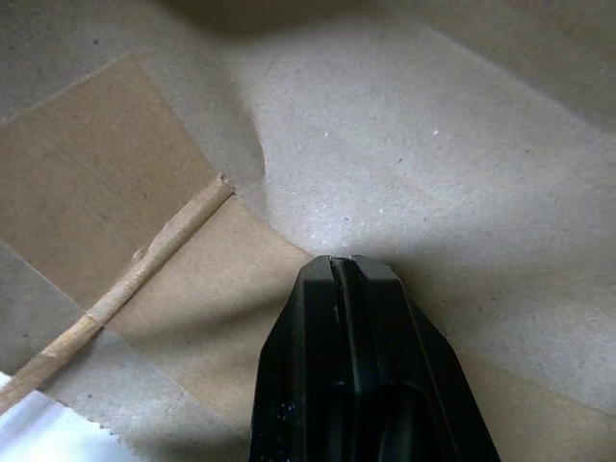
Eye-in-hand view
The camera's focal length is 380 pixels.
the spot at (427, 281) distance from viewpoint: 3.9 inches
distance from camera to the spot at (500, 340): 3.8 inches
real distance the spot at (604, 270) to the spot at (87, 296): 4.8 inches
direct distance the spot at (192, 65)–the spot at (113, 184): 1.4 inches
